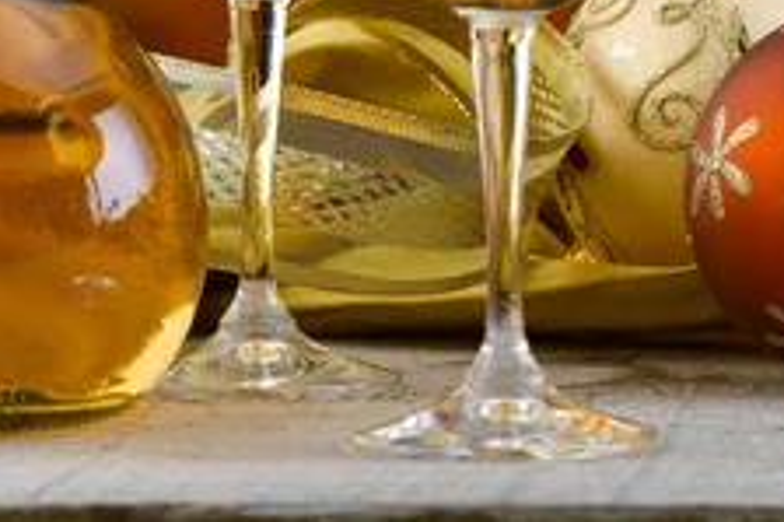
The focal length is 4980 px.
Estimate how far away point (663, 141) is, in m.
1.151
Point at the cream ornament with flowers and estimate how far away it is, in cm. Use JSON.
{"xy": [673, 71], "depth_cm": 115.6}
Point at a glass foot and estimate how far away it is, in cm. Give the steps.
Pixel: (512, 432)
Edges: (358, 436), (652, 432)
Size in the image = √((652 − 358)² + (436 − 432)²) = 294 px
Real size ≈ 5.8 cm
Distance = focal length × real size ÷ size in the image = 4980 × 5.8 ÷ 294 = 98.2 cm
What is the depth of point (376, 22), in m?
1.192
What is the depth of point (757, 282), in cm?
104.6
